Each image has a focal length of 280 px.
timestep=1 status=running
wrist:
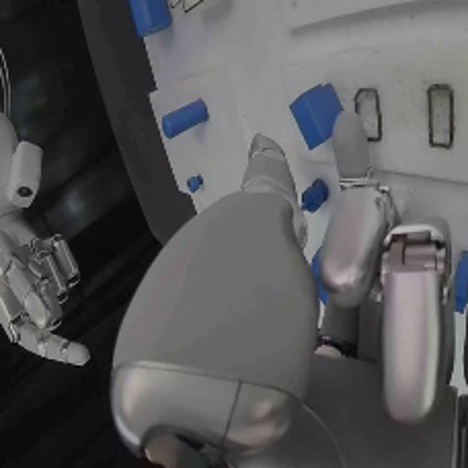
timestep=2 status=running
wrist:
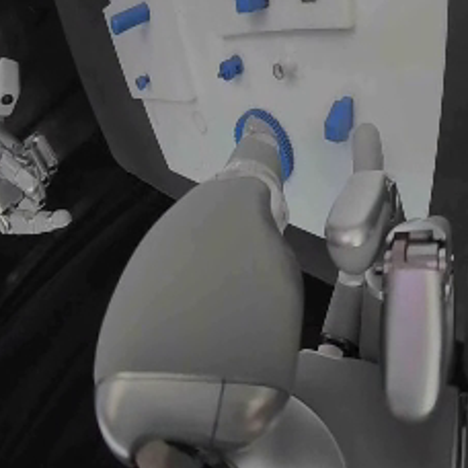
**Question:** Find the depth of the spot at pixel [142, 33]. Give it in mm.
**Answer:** 270mm.

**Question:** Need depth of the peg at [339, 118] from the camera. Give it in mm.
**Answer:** 150mm.

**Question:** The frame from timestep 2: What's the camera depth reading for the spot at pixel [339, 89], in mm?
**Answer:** 159mm.

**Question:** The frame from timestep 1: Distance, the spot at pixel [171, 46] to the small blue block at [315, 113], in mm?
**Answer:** 195mm.

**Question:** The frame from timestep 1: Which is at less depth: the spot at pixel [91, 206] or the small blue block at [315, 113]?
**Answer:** The small blue block at [315, 113].

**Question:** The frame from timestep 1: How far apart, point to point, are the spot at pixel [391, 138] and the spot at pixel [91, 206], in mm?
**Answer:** 1259mm.

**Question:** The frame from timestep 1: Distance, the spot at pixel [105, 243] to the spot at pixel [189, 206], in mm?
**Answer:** 1025mm.

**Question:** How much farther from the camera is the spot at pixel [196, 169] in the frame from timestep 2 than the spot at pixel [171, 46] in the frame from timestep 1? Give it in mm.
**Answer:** 117mm.

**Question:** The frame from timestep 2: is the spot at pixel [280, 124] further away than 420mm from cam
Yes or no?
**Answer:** No.

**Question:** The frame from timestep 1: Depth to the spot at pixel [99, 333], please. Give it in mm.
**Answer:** 973mm.

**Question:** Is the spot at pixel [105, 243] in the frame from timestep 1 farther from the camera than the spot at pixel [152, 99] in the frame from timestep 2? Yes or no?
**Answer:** Yes.

